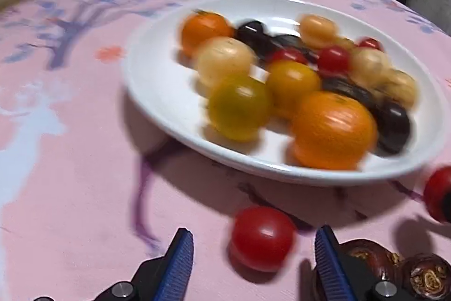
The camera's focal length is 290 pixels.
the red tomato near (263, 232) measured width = 27 mm
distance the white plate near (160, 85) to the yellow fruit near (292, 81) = 95 mm
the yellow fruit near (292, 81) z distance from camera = 166 mm
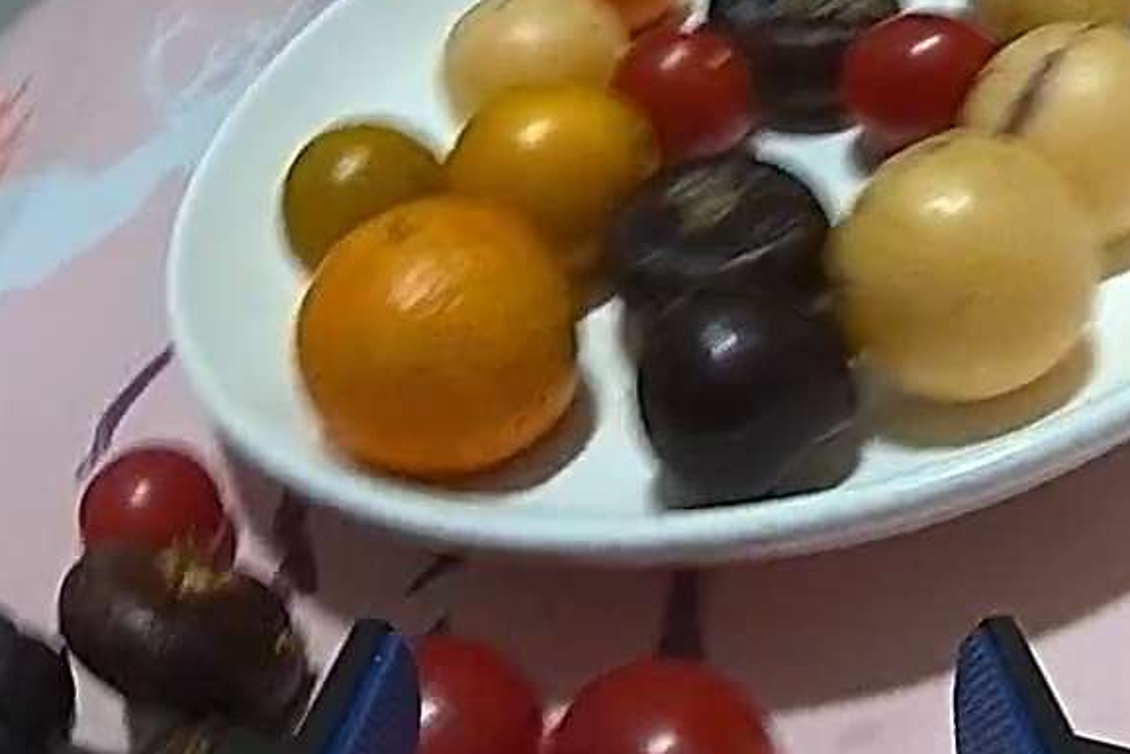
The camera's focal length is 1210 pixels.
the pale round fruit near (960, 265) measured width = 38 mm
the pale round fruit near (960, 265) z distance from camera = 163 mm
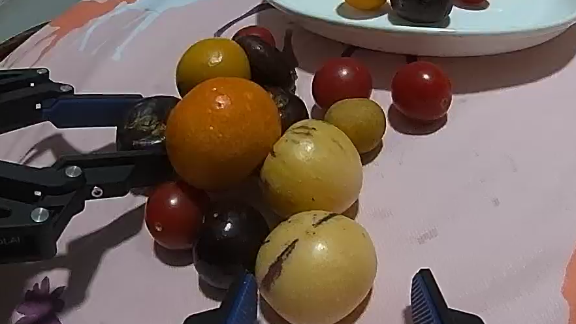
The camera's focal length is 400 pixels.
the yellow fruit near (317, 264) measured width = 38 mm
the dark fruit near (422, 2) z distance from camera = 232 mm
